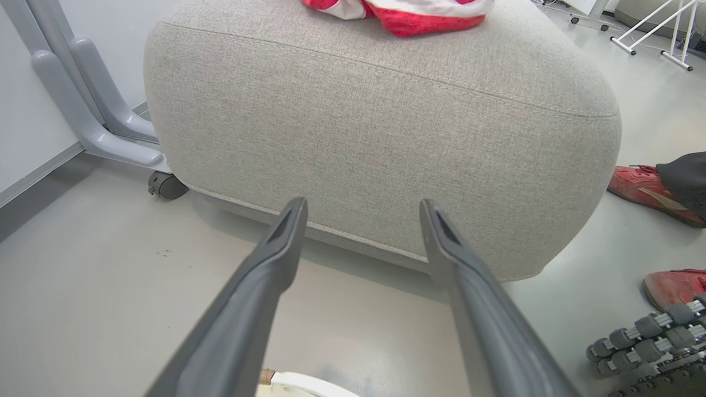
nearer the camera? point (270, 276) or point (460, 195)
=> The nearer one is point (270, 276).
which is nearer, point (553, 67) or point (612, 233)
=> Point (553, 67) is closer.
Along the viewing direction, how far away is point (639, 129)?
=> The camera is 912 millimetres from point (639, 129).
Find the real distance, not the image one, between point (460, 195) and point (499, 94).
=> Looks like 96 millimetres.
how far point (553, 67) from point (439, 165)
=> The distance is about 140 millimetres.
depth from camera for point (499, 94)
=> Roughly 240 millimetres from the viewpoint.
